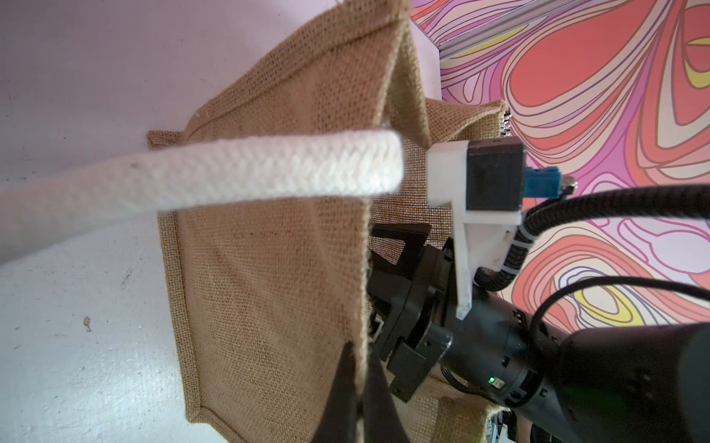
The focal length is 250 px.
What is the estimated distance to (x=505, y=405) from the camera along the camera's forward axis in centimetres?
16.1

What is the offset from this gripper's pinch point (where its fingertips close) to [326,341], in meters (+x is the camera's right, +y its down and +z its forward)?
(-0.011, -0.006, 0.003)

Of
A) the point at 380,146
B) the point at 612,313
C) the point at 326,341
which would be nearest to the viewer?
the point at 380,146

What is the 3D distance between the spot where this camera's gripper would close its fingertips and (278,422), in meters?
0.086

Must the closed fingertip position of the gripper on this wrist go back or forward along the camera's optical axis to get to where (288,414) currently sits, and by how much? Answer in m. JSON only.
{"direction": "forward", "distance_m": 0.038}

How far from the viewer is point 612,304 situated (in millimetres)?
603

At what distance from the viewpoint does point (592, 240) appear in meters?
0.613

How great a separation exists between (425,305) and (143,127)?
0.862ft

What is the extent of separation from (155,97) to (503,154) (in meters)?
0.277

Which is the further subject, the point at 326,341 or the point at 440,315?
the point at 440,315

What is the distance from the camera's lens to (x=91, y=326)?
19.0 centimetres

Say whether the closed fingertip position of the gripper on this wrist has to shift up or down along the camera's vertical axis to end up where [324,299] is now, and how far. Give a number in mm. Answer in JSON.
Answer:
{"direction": "up", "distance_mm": 22}

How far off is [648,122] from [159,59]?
87.9 centimetres

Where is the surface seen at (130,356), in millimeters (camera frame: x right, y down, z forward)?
(-187, 106, 207)

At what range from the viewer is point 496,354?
0.157 meters

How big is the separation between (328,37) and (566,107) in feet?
2.594

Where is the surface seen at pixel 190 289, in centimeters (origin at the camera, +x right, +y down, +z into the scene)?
(-14.4, 5.7, 21.8)

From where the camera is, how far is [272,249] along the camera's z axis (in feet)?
0.401

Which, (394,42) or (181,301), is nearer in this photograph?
(394,42)

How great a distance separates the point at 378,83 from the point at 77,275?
9.96 inches

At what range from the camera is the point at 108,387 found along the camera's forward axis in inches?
7.75

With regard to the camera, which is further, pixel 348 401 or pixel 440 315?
pixel 440 315

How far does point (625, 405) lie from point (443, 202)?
4.38 inches

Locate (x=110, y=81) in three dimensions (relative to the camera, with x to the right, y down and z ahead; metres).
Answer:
(-0.194, -0.104, 0.197)

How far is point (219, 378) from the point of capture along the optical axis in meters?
0.199

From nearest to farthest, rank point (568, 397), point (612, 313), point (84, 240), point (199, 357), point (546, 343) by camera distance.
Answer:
point (568, 397) → point (546, 343) → point (84, 240) → point (199, 357) → point (612, 313)

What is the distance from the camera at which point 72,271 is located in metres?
0.182
